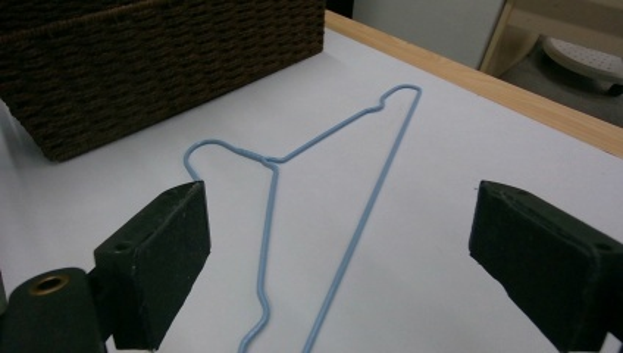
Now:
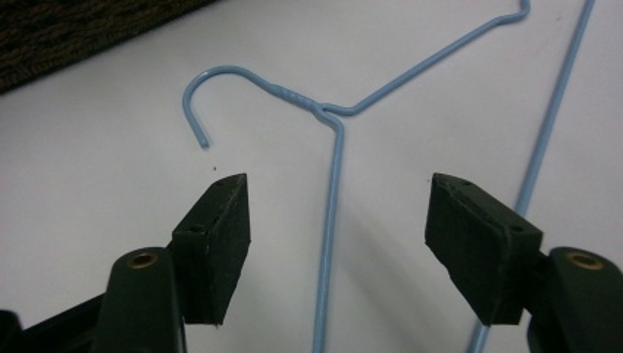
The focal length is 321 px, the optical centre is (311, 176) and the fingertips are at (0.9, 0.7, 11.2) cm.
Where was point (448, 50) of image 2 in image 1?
[339, 126]
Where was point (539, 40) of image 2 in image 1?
[389, 120]
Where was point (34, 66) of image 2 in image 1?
[91, 143]
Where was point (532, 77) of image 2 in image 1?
[383, 138]
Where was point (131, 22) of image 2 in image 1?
[152, 117]
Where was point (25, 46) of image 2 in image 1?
[90, 131]
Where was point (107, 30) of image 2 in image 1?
[138, 121]
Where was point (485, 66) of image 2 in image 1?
[358, 134]
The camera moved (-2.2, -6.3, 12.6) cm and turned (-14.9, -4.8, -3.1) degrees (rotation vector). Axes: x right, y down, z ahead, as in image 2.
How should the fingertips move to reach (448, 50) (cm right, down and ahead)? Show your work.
In image 1: (339, 126)
Lens distortion: small
Corrected for the turn = (339, 126) rotated by (14.9, 4.8, 3.1) degrees = (375, 36)
Parallax in x = 375 - 448 = -73 px
Pixels from centre = 375 - 311 = 64 px
Depth = (focal length · move right - pixels from centre · move ahead) / parallax = (321 · (-2.2) - 64 · 12.6) / (-73) = (-706.2 - 806.4) / (-73) = -1512.6 / (-73) = 20.7 cm
Right of the camera ≈ 9.0 cm
Down from the camera ≈ -8.2 cm
From the fingertips = (right, down, depth) - fingertips = (9.0, -8.2, 20.7) - (0.9, 0.7, 11.2) = (8.1, -8.9, 9.5) cm
Would closing now pinch that exact spot? no
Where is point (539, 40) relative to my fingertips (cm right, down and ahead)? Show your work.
In image 1: (389, 120)
Lens distortion: small
Corrected for the turn = (389, 120) rotated by (14.9, 4.8, 3.1) degrees = (432, 31)
Parallax in x = 432 - 539 = -107 px
Pixels from centre = 432 - 311 = 121 px
Depth = (focal length · move right - pixels from centre · move ahead) / parallax = (321 · (-2.2) - 121 · 12.6) / (-107) = (-706.2 - 1524.6) / (-107) = -2230.8 / (-107) = 20.8 cm
Right of the camera ≈ 15.0 cm
Down from the camera ≈ -8.9 cm
From the fingertips = (right, down, depth) - fingertips = (15.0, -8.9, 20.8) - (0.9, 0.7, 11.2) = (14.1, -9.6, 9.6) cm
Would closing now pinch that exact spot? no
